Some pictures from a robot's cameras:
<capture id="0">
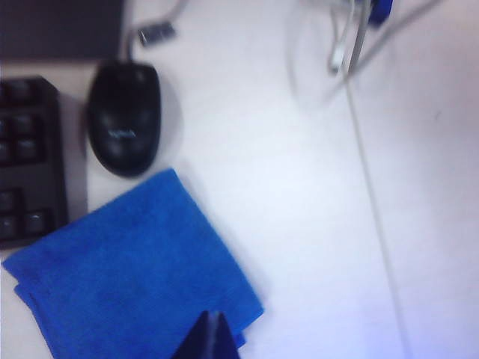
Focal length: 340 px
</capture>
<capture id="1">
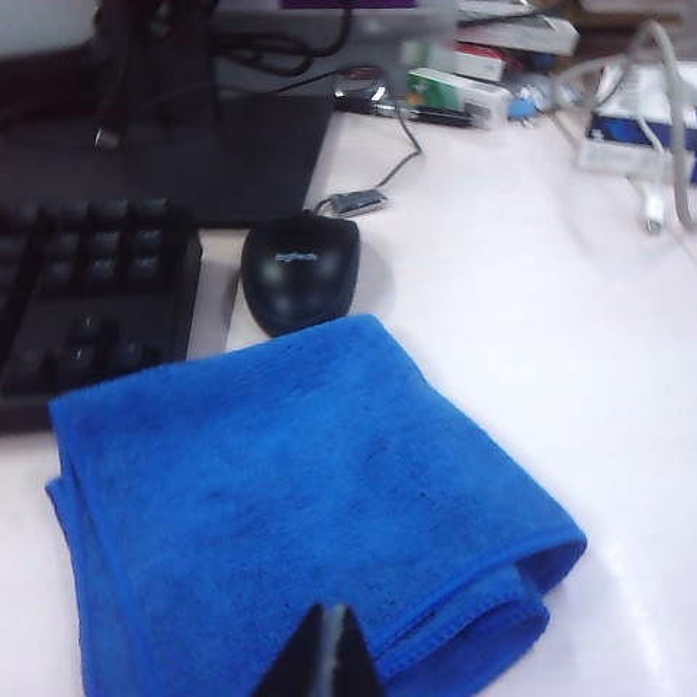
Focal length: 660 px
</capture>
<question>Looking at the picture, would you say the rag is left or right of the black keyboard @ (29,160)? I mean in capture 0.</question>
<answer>right</answer>
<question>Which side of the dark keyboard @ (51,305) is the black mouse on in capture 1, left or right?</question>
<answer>right</answer>
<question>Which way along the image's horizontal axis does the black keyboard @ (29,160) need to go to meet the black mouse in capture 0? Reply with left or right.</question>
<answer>right</answer>
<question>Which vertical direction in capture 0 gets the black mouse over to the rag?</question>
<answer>down</answer>
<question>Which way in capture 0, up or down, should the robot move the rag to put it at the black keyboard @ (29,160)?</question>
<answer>up</answer>
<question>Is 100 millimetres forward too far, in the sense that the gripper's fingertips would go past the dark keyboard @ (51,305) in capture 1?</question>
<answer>no</answer>
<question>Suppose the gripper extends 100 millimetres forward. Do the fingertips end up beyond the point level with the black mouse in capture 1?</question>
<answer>no</answer>
